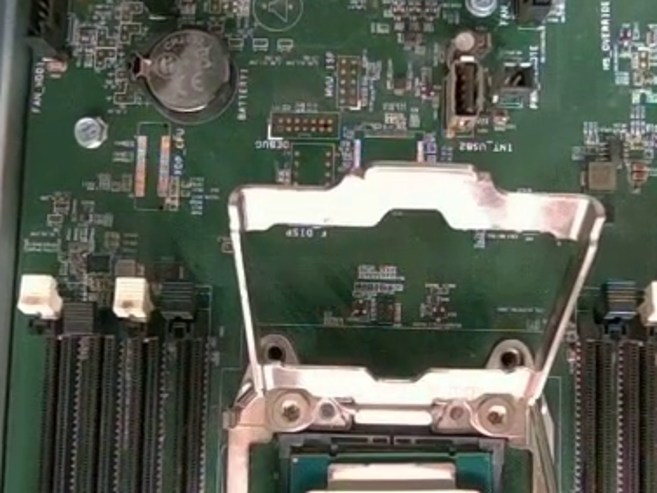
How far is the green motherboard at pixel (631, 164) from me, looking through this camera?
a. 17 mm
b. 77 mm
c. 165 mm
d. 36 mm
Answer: c
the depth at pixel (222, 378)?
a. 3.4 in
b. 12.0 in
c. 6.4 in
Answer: c
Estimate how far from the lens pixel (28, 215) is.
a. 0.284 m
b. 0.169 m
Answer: b
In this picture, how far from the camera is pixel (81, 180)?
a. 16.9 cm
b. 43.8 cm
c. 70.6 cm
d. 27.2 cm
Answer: a
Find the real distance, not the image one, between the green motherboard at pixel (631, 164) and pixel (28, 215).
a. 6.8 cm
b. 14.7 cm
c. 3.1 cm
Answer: b
